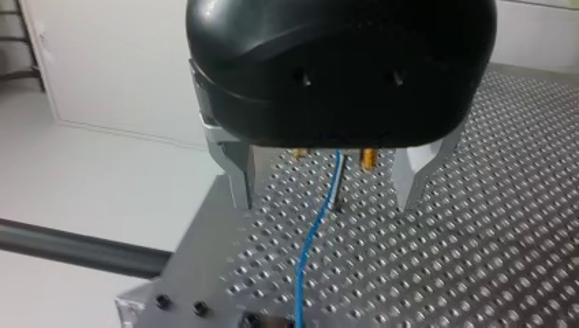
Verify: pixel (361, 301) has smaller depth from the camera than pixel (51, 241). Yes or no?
yes
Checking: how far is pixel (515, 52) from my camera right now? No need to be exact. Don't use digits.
one thousand two hundred thirty-eight millimetres
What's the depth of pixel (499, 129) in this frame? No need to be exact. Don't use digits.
six hundred seven millimetres
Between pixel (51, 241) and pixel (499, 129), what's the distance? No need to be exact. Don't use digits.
five hundred eighty-six millimetres
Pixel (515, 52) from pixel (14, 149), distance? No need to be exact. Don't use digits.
one thousand seven hundred seventy millimetres
